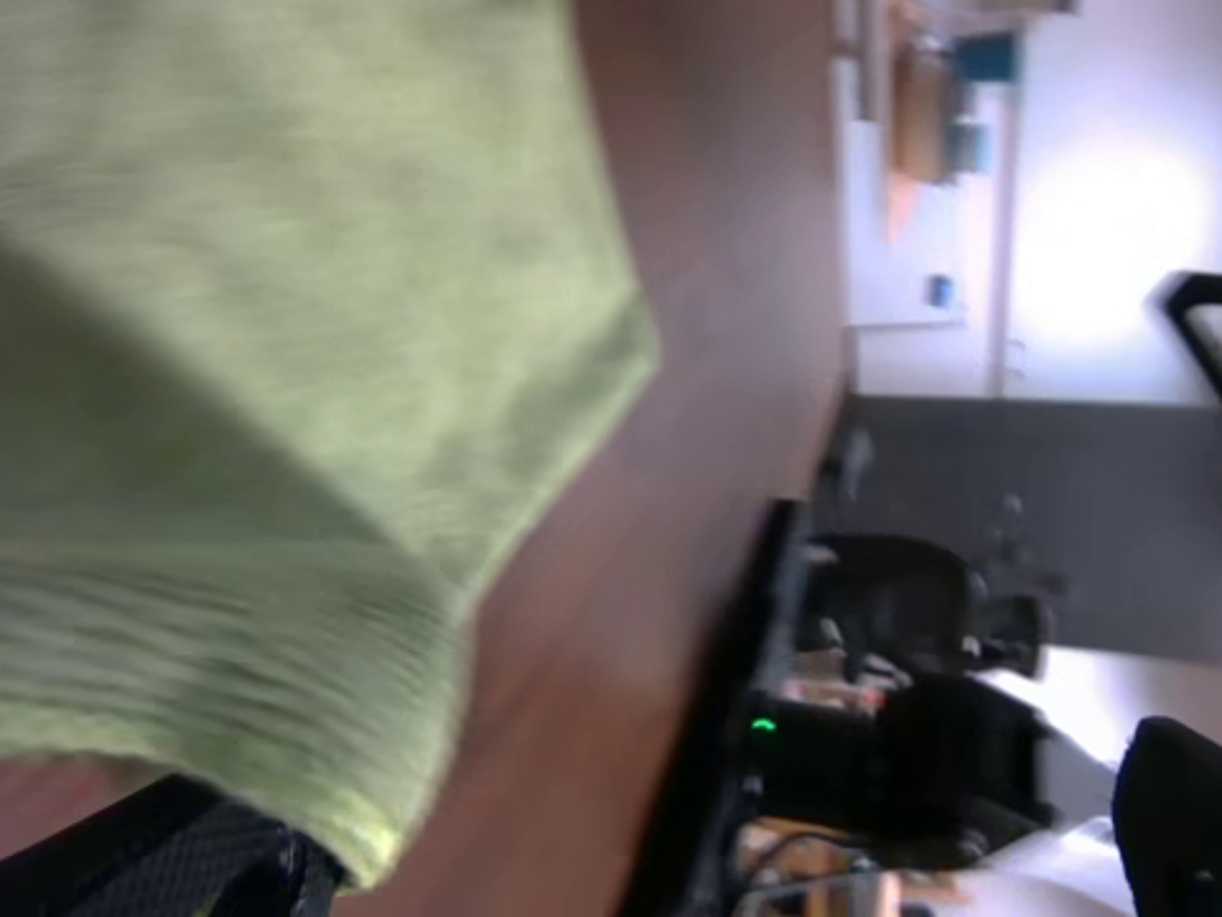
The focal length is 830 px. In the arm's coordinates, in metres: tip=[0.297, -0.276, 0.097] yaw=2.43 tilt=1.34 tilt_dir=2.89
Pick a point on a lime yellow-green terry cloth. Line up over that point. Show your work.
Lime yellow-green terry cloth: at (281, 334)
Going straight down, the gripper lands at: (67, 679)
Offset right in the picture ≈ 0.045 m
Offset up in the picture ≈ 0.057 m
Picture right, in the arm's axes = (cos(yaw), sin(yaw)) = (cos(2.43), sin(2.43)) = (-0.757, 0.653)
Picture up, in the arm's axes = (-sin(yaw), cos(yaw)) = (-0.653, -0.757)
Move = offset right · picture right + offset up · picture up = 0.045 · (-0.757, 0.653) + 0.057 · (-0.653, -0.757) = (-0.071, -0.014) m
New position = tip + move = (0.297, -0.276) + (-0.071, -0.014) = (0.226, -0.290) m
Distance to move = √((-0.071)² + (-0.014)²) = 0.072 m
Already lined up (within 0.02 m)? 0.072 ≥ 0.02, so no
